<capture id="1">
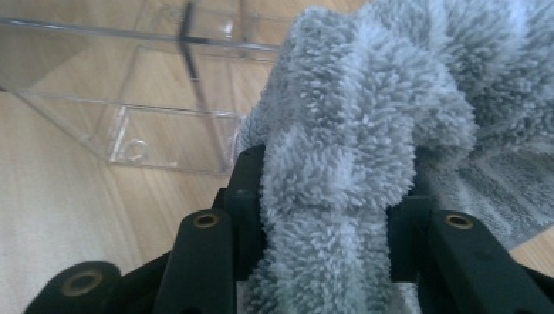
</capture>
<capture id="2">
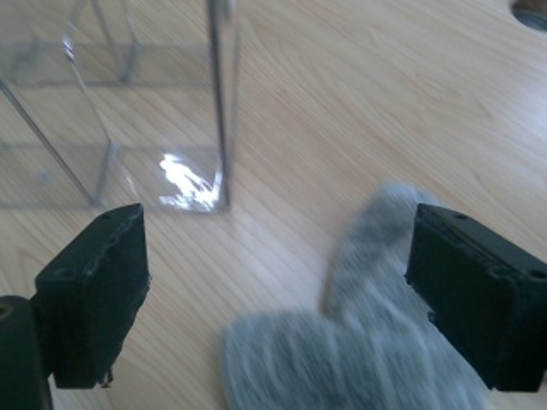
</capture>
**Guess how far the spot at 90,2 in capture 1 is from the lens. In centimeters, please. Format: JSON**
{"value_cm": 25.7}

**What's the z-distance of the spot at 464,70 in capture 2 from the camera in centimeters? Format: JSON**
{"value_cm": 28.8}

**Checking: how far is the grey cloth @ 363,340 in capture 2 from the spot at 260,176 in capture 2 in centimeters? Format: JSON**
{"value_cm": 11.1}

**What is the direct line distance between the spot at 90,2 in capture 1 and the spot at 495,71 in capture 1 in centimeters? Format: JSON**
{"value_cm": 29.9}

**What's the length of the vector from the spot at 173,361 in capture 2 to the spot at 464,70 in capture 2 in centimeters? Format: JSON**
{"value_cm": 28.3}

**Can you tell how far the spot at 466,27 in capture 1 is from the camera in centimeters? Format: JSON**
{"value_cm": 7.0}

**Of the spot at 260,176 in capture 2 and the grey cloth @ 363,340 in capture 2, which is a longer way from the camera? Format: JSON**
{"value": "spot at 260,176 in capture 2"}

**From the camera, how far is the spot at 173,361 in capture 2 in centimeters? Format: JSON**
{"value_cm": 18.1}

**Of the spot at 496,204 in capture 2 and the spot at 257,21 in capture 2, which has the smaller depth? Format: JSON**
{"value": "spot at 496,204 in capture 2"}

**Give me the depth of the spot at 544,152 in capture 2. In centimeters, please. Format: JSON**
{"value_cm": 25.7}

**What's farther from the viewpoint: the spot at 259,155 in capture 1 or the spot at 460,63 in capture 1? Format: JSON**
{"value": "spot at 259,155 in capture 1"}

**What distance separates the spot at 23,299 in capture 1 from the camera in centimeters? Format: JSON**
{"value_cm": 17.0}

